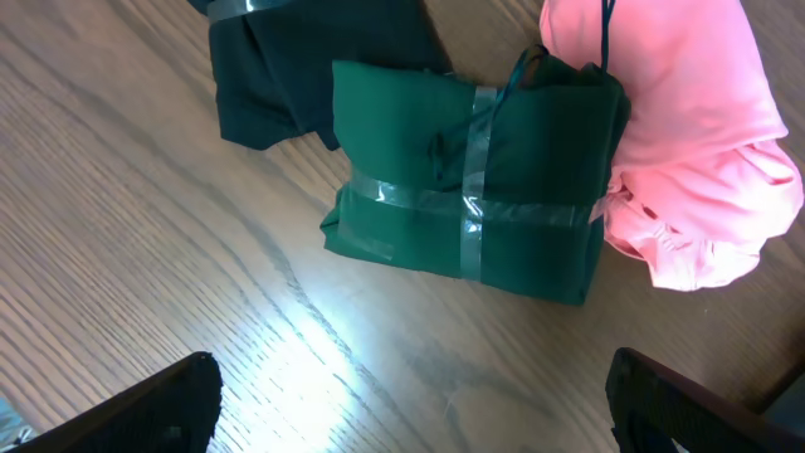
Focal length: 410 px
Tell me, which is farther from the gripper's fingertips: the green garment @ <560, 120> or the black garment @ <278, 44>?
The black garment.
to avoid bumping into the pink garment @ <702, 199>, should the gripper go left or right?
Left.
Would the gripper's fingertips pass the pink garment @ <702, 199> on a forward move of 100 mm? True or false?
False.
